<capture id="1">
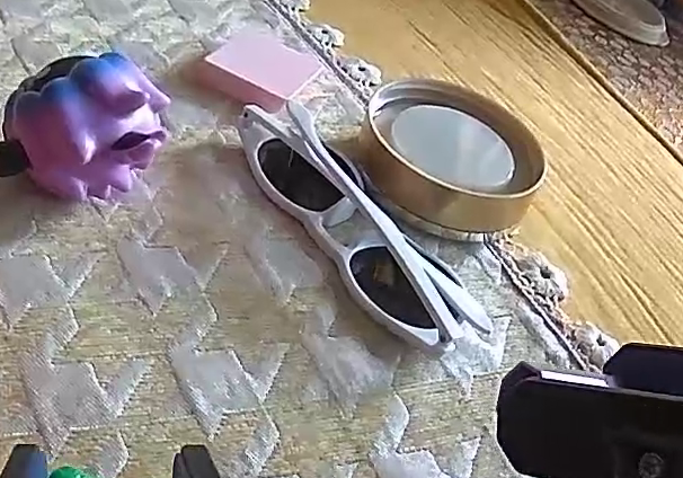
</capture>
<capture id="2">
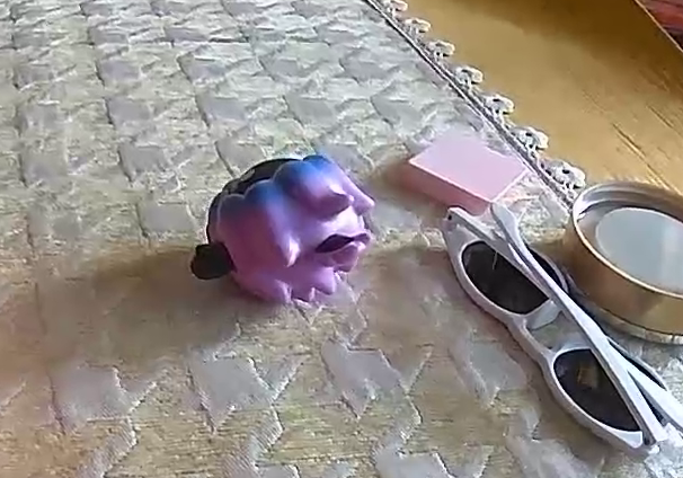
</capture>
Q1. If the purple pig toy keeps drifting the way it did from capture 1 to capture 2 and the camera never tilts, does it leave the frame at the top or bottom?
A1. Bottom.

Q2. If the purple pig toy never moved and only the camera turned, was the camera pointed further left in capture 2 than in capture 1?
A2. Yes.

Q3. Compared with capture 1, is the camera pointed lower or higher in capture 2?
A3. Higher.

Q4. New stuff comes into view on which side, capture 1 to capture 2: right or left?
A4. Left.

